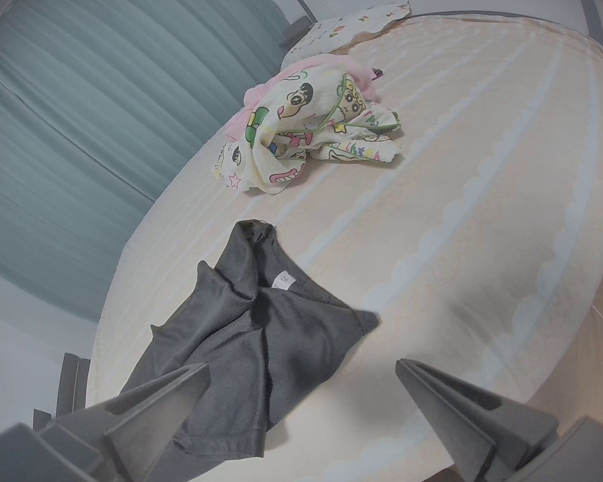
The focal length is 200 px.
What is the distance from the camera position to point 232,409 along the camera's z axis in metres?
0.116

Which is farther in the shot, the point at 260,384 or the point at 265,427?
the point at 260,384

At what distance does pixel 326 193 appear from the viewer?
22.0cm

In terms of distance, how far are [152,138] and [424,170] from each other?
1674 millimetres

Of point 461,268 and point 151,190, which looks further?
point 151,190

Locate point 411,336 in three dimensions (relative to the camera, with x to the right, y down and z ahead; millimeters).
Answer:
(66, 54, 103)

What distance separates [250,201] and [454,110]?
0.972ft

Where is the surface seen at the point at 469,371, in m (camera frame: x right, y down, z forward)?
(0.091, 0.066, 0.076)

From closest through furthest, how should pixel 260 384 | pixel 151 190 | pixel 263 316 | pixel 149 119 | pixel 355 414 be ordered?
pixel 355 414
pixel 260 384
pixel 263 316
pixel 149 119
pixel 151 190

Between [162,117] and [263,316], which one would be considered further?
[162,117]

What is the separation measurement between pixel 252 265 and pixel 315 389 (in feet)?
0.384

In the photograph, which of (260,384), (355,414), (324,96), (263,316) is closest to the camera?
(355,414)

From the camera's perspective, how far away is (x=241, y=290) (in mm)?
166

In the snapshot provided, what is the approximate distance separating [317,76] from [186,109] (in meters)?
1.500

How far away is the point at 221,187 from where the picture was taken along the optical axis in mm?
424

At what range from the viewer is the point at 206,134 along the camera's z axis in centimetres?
134.0

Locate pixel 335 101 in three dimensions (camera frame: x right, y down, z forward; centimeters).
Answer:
(3.5, -14.5, 19.0)

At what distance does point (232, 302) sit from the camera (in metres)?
0.154

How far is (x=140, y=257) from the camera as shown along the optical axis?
607mm

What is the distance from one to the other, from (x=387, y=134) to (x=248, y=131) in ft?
0.528

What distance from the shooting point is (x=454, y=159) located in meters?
0.151

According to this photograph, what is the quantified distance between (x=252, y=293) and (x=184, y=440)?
0.149 metres

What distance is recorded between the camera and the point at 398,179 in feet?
0.572
